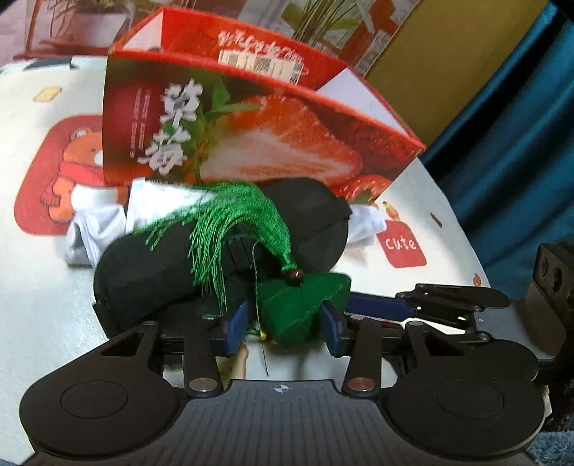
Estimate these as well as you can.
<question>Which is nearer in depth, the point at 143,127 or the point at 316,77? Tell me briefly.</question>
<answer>The point at 143,127 is closer.</answer>
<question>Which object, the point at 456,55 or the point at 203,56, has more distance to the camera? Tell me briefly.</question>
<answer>My answer is the point at 456,55.</answer>
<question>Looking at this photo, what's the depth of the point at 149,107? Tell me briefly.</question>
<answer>Close to 15.2 cm.</answer>
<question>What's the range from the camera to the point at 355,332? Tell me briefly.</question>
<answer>Depth: 9.8 cm.</answer>
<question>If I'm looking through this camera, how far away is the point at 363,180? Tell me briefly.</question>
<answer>Maybe 26.9 cm.</answer>
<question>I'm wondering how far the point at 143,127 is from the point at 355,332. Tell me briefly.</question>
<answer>About 18.8 cm apart.</answer>
